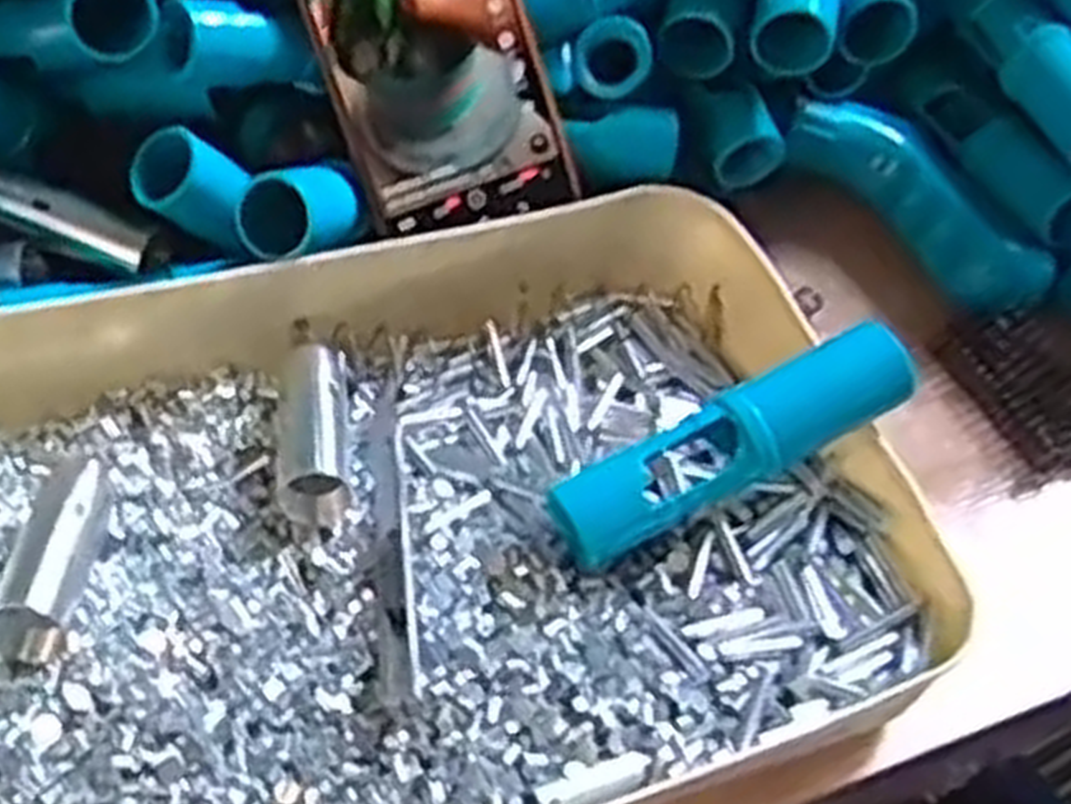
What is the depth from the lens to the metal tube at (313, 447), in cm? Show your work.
Opposite edges: (313, 340), (312, 530)
Real span parallel to the image plane: about 6.4 cm
Span in pixels = sqrt((313 - 312)^2 + (530 - 340)^2) = 190 px
Focal length: about 1290 px
Distance = focal length * real span / span in pixels = 1290 * 6.4 / 190 = 43.5 cm
